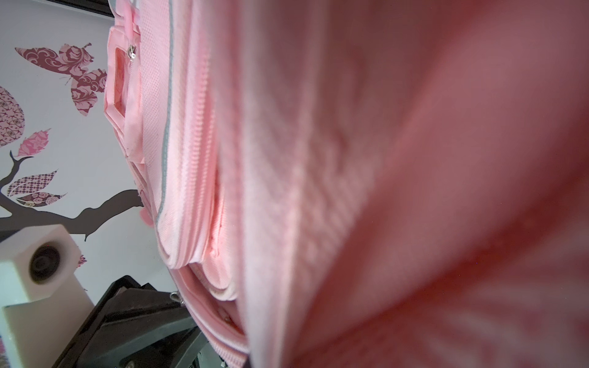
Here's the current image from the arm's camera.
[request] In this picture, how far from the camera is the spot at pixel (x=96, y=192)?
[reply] about 57.5 cm
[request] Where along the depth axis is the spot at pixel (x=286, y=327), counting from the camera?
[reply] about 6.1 cm
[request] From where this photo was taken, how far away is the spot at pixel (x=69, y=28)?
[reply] about 54.7 cm
